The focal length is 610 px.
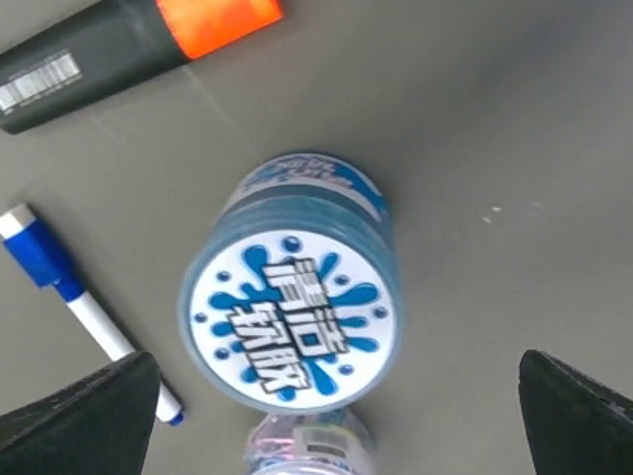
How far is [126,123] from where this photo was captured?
0.737 ft

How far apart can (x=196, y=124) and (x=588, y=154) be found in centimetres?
14.2

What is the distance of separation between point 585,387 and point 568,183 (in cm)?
12.7

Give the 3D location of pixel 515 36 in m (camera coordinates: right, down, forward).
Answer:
(0.067, -0.067, 0.204)

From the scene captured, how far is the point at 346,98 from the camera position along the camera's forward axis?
216mm

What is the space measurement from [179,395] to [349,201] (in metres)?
0.137

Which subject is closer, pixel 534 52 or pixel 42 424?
pixel 42 424

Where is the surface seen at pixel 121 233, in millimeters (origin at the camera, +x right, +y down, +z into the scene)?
(-75, -1, 241)

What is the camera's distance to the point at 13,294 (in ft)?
0.835

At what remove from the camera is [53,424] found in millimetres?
98

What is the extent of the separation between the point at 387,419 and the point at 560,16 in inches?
6.93

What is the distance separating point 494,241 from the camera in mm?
232

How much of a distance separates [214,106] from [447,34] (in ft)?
0.274

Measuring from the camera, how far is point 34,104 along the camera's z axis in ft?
0.694

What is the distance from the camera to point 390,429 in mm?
270

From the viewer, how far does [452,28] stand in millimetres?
205

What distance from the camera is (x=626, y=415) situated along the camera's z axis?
9.7cm

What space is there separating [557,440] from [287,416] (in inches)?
6.11

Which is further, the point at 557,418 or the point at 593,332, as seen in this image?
the point at 593,332

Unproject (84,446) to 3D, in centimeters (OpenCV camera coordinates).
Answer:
(-4.1, 3.7, 10.8)

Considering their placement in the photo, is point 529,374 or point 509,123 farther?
point 509,123

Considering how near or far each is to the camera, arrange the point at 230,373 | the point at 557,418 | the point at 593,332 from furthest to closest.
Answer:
the point at 593,332 > the point at 230,373 > the point at 557,418

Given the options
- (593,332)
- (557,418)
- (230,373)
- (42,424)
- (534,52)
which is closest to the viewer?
(42,424)
